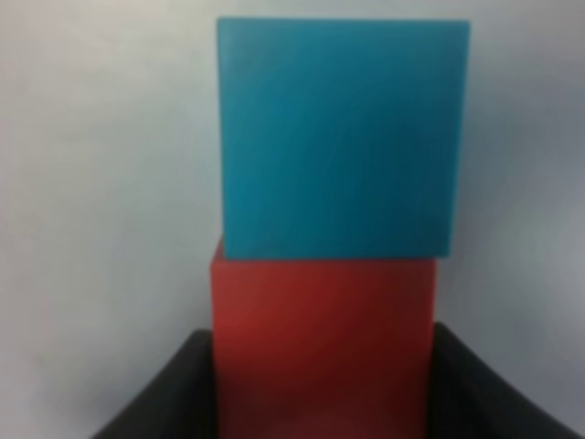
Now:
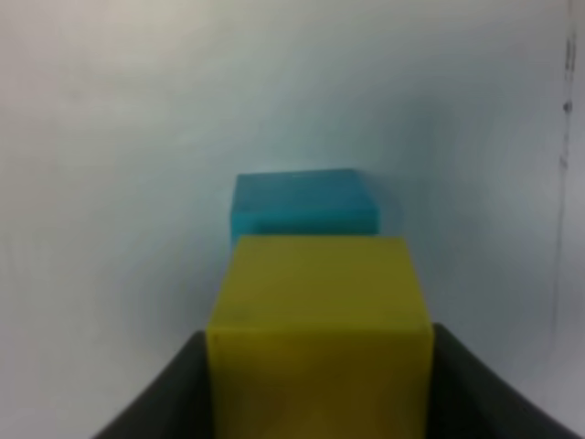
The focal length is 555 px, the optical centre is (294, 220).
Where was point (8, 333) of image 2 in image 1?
out of view
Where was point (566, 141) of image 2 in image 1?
out of view
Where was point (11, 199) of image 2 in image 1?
out of view
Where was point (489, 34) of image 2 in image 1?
out of view
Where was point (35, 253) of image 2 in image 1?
out of view
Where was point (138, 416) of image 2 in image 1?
on the gripper
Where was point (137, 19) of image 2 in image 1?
out of view
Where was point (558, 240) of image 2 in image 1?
out of view
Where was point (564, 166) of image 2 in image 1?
out of view
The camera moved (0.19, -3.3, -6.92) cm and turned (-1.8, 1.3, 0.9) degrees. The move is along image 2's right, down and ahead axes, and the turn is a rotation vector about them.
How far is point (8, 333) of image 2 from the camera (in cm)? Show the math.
Same point in image 1: out of view, so can't triangulate
Depth ≈ 19.9 cm
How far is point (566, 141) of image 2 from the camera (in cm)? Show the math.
Same point in image 1: out of view, so can't triangulate
Depth ≈ 19.2 cm
